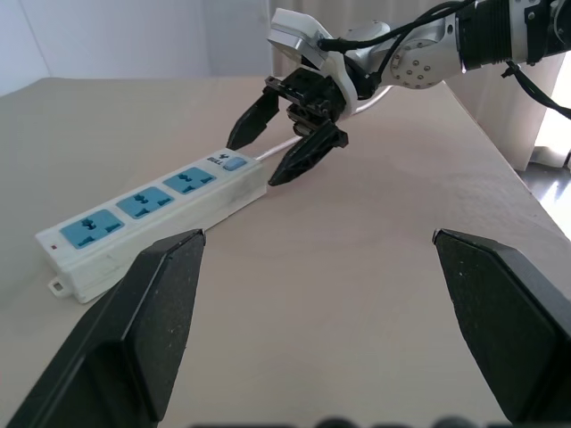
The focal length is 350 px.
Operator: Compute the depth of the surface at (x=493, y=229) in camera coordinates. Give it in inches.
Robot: 11.1 inches.
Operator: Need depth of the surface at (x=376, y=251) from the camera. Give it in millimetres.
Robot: 266 millimetres.
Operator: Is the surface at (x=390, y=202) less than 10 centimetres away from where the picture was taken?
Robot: No.
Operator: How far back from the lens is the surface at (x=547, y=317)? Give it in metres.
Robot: 0.060 metres.
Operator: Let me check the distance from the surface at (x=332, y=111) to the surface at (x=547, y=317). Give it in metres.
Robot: 0.275 metres.
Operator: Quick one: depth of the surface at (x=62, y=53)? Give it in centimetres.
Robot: 81.0 centimetres.
